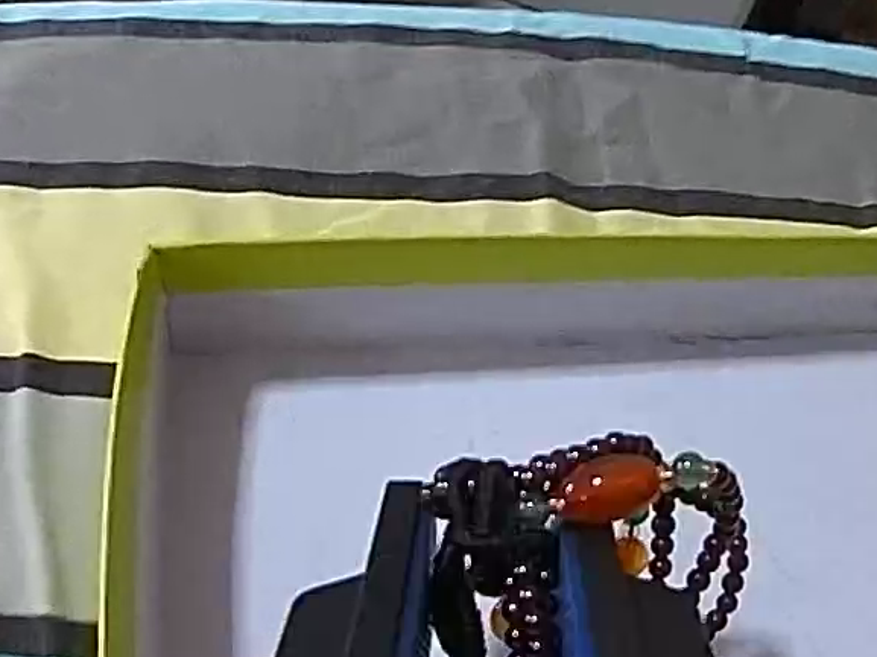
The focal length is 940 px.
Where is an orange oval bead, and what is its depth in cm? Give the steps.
Position in the image: (607, 487)
Edges: (555, 503), (661, 475)
Apparent size = sqrt((661 - 555)^2 + (503 - 475)^2) = 110 px
Actual size: about 1.3 cm
Distance from the camera = focal length * actual size / apparent size = 940 * 1.3 / 110 = 11.1 cm
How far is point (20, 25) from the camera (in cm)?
22.2
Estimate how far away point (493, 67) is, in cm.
24.1
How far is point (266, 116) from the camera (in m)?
0.217
